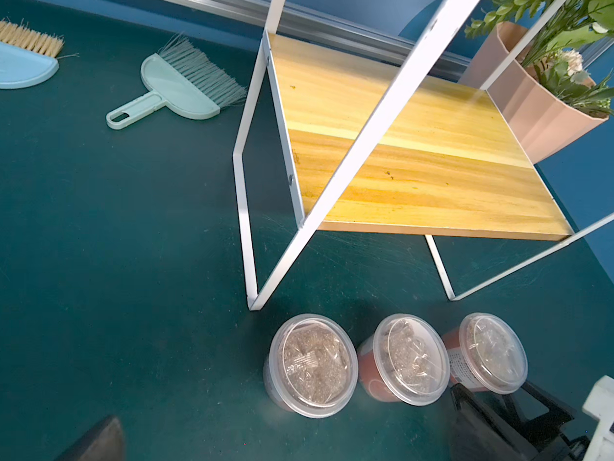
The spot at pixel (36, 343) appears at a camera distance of 25.1 cm.
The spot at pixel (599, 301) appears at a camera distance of 57.7 cm.
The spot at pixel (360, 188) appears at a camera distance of 24.7 cm.
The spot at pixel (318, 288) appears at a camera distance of 37.7 cm.
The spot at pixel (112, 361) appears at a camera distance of 26.6 cm.
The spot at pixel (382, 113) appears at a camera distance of 14.8 cm.
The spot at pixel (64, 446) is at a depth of 23.1 cm.
